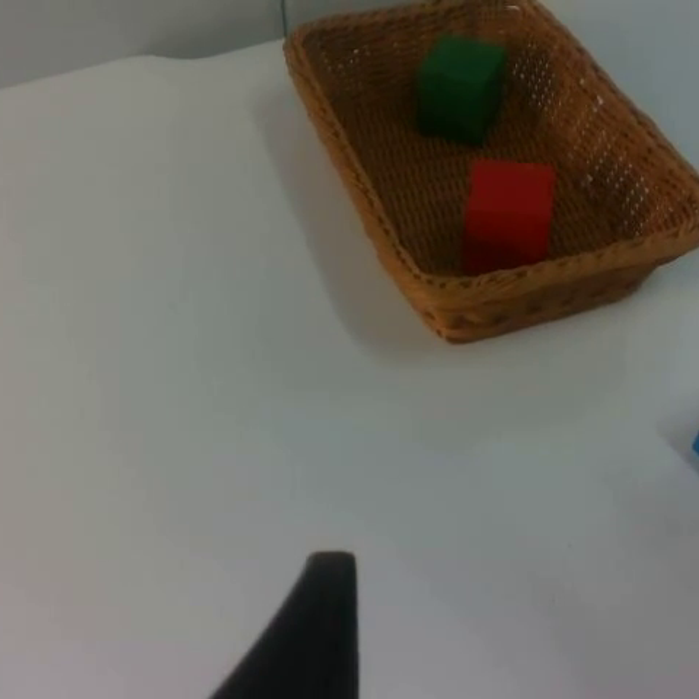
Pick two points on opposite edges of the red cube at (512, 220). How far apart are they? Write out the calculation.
Real span ~ 4.7 cm
Opposite edges: (465, 215), (549, 224)
Span in the image = sqrt((549 - 465)**2 + (224 - 215)**2) = 84 px
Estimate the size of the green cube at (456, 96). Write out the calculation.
Real span ~ 6.6 cm
Opposite edges: (449, 138), (468, 39)
Span in the image = sqrt((468 - 449)**2 + (138 - 39)**2) = 101 px
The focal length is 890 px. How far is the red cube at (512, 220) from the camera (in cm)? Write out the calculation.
Depth = focal length * real span / span in the image = 890 * 4.7 / 84 = 49.8 cm
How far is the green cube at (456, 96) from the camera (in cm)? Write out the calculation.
Depth = focal length * real span / span in the image = 890 * 6.6 / 101 = 58.2 cm
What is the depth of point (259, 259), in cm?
56.8
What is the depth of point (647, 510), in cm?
45.4
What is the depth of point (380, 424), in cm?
48.6
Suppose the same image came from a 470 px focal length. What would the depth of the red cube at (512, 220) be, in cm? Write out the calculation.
Depth = focal length * real span / span in the image = 470 * 4.7 / 84 = 26.3 cm
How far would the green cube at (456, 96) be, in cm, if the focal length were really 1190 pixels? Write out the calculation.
Depth = focal length * real span / span in the image = 1190 * 6.6 / 101 = 77.8 cm
